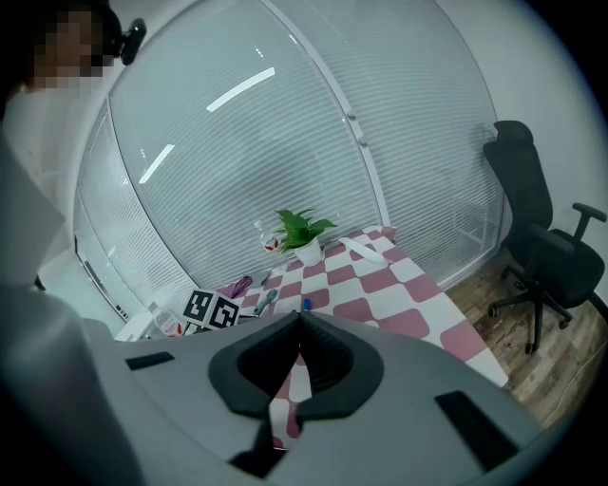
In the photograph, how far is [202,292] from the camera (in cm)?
22.0

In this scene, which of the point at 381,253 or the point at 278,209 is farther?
the point at 278,209

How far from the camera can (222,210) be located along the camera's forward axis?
59.6 cm

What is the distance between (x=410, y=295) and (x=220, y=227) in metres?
0.748

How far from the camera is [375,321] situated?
248 mm

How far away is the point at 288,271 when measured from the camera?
1.888ft

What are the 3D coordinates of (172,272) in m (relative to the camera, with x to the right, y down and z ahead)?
(-0.871, 0.225, 0.745)

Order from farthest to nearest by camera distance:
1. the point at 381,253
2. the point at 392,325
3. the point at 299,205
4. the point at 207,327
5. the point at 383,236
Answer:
the point at 299,205
the point at 383,236
the point at 381,253
the point at 392,325
the point at 207,327

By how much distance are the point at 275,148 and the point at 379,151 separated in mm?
408

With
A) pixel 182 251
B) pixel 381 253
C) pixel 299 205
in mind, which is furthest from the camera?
pixel 182 251

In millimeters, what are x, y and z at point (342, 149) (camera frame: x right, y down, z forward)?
(151, -350, 497)

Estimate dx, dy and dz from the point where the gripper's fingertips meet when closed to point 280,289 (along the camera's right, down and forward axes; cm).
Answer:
(-7.5, 12.8, 38.5)

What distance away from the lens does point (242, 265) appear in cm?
71.3

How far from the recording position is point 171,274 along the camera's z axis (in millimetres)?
754

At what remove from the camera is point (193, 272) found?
2.428 ft

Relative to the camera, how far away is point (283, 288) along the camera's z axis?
492 millimetres

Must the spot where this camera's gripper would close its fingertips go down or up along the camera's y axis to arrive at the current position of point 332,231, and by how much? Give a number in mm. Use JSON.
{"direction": "up", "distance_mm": 89}

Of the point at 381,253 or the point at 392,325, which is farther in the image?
the point at 381,253

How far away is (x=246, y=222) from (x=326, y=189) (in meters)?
0.377

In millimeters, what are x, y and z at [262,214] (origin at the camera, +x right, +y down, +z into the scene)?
(-178, -109, 604)

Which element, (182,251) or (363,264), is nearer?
(363,264)

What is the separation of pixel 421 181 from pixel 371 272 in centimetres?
51.4

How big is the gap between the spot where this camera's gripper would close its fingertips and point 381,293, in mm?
275

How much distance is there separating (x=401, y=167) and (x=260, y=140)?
1.916 feet

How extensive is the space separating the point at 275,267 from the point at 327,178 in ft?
1.491

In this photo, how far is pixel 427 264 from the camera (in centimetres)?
68.6

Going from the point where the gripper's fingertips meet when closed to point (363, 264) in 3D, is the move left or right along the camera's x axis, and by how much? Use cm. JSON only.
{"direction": "right", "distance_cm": 18.7}
